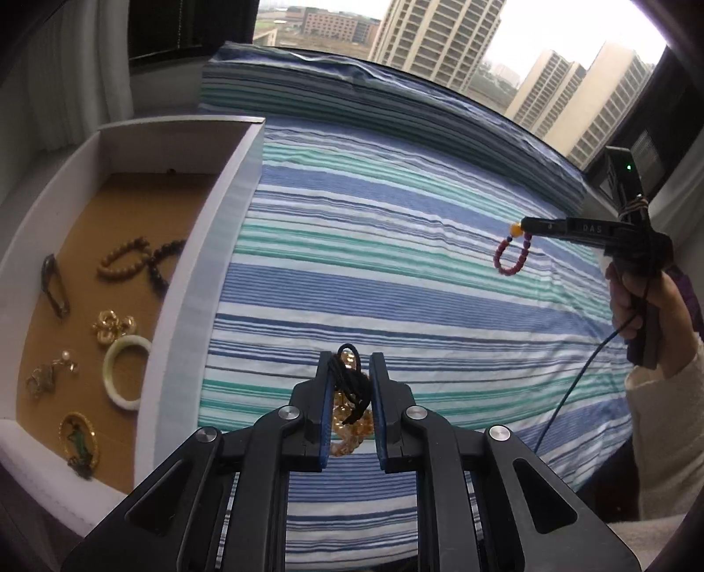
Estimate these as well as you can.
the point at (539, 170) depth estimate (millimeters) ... 610
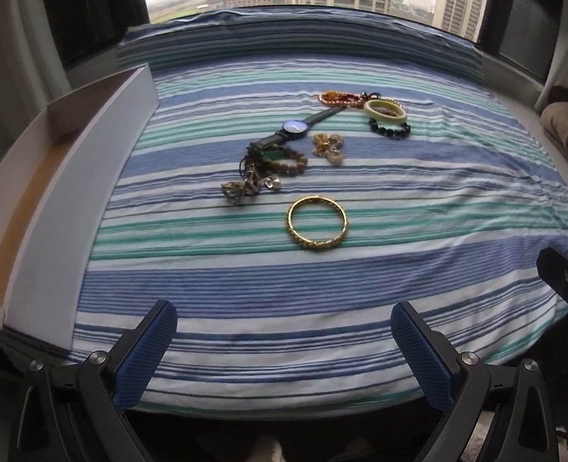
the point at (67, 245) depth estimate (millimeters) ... 208
